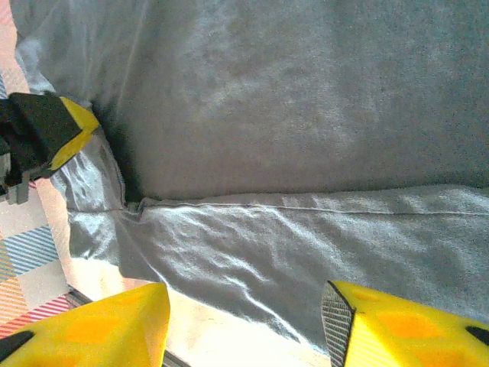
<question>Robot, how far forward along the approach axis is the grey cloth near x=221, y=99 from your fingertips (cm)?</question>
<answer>15.9 cm</answer>
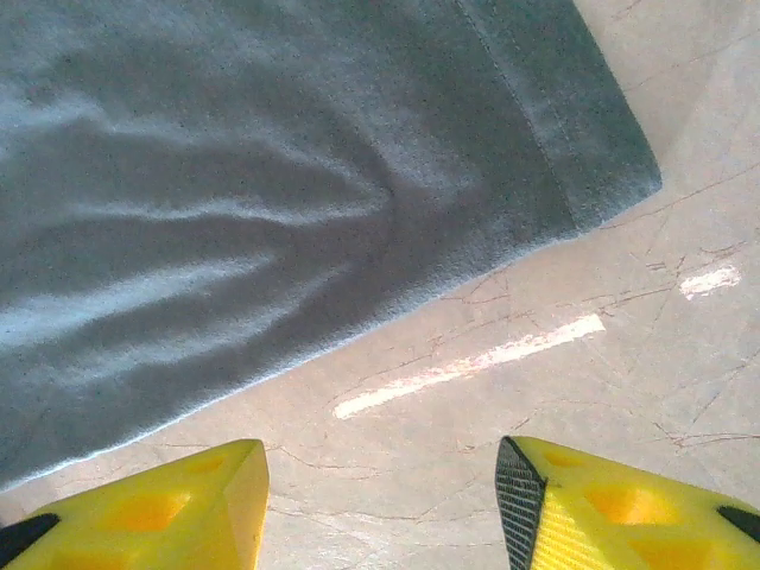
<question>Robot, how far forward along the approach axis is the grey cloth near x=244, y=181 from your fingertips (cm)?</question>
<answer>8.0 cm</answer>
